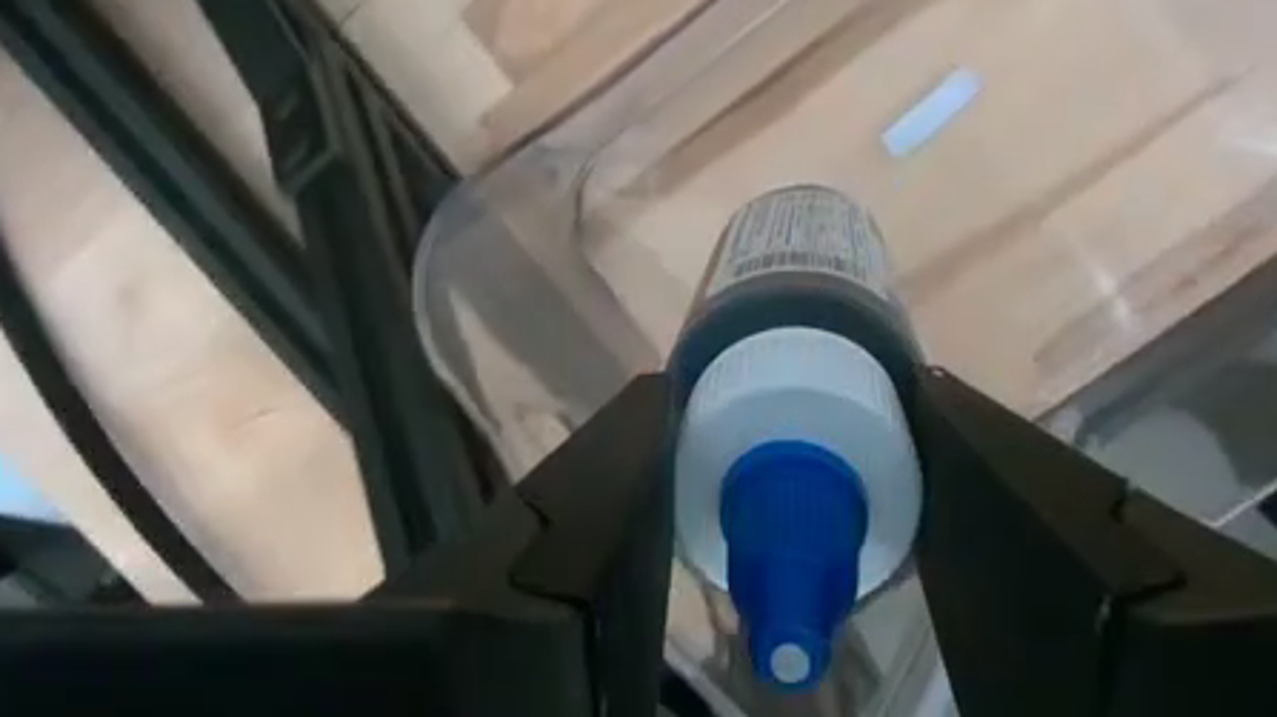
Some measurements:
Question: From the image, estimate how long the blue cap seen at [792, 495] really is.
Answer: ~23 mm

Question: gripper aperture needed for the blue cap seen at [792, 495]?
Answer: ~12 mm

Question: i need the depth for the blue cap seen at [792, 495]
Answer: ~88 mm

